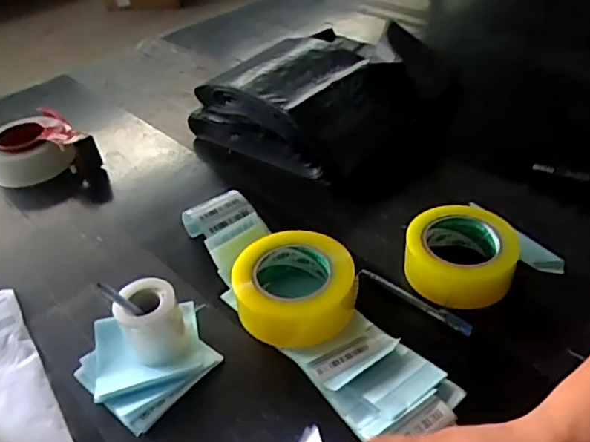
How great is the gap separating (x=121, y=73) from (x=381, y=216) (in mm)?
729

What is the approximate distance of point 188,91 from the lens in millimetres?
1057

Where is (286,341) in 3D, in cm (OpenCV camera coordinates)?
(-0.8, 11.9, 53.7)

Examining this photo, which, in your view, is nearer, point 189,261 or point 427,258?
point 427,258

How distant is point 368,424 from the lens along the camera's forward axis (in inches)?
18.25

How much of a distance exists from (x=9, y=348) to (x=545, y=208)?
0.65 metres

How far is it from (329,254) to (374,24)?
0.91 m

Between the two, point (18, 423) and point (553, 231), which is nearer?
point (18, 423)

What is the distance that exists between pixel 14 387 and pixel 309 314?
30.0cm

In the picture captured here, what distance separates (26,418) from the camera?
0.51 meters

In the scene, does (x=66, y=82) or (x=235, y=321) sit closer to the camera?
(x=235, y=321)

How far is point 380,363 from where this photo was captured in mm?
505

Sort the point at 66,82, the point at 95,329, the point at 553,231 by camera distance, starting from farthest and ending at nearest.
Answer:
the point at 66,82 > the point at 553,231 > the point at 95,329

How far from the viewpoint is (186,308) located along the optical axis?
589 mm

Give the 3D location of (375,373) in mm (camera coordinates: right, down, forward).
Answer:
(73, 139, 497)

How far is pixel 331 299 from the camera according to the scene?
1.706 feet

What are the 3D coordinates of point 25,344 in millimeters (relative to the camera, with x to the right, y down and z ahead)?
(-284, 130, 573)

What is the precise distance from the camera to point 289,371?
52.6 cm

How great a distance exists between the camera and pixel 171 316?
52.7 centimetres

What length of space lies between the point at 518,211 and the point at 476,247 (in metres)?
0.09

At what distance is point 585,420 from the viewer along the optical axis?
1.110 ft

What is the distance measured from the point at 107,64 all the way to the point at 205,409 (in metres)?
0.94

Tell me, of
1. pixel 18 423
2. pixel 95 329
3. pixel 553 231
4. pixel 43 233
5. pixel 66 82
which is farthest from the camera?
pixel 66 82
